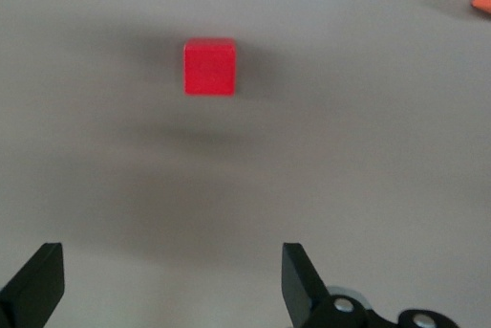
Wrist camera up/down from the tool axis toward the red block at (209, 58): up
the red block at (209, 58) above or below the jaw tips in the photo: above
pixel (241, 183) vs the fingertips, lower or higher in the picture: higher
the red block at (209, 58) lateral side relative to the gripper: right
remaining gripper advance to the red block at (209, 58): 19.6 cm
